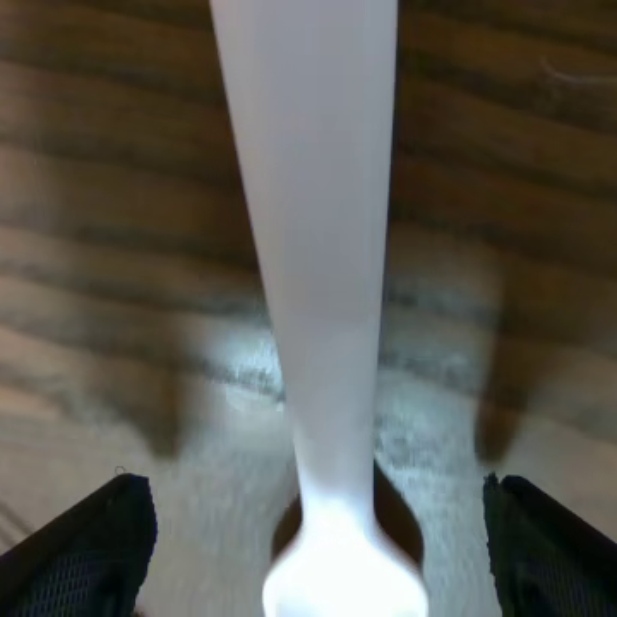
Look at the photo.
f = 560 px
(1) How close are the fingertips to the white spoon, distance-wise, in centimetres? No need to be exact. Say it as you would aloud.
Solution: Seven centimetres.
